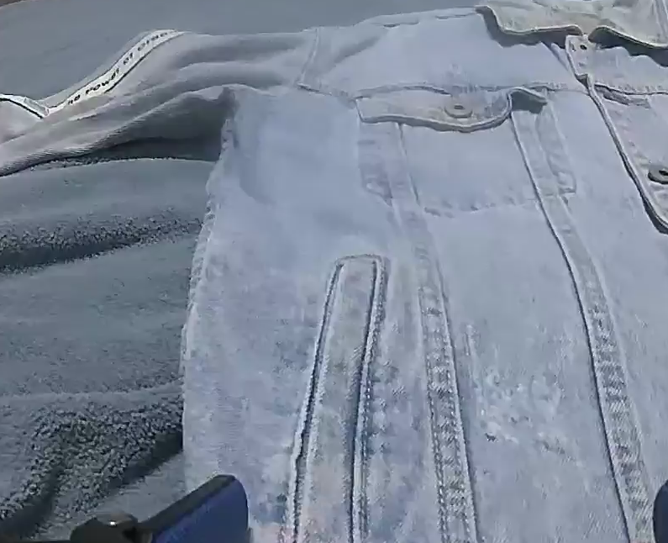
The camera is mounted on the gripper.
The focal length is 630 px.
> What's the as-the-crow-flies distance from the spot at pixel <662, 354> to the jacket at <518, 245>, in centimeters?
8.7
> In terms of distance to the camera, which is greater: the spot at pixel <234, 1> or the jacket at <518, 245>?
spot at pixel <234, 1>
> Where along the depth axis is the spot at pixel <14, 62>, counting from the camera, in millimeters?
651
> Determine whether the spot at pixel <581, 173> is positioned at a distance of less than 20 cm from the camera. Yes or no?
no
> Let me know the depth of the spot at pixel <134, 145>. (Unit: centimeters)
37.2
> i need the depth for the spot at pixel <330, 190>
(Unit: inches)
12.5
